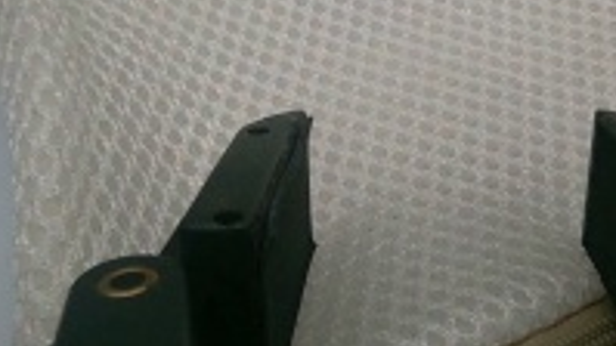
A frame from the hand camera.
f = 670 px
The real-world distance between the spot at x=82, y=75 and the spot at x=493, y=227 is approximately 8.0 centimetres.
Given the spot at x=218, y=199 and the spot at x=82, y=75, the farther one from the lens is the spot at x=82, y=75.
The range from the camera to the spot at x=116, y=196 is 11.4 centimetres.
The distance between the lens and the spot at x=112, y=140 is 12.2 centimetres.
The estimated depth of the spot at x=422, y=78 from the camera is 13.9 centimetres.
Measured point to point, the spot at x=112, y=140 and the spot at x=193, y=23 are 3.9 centimetres apart.
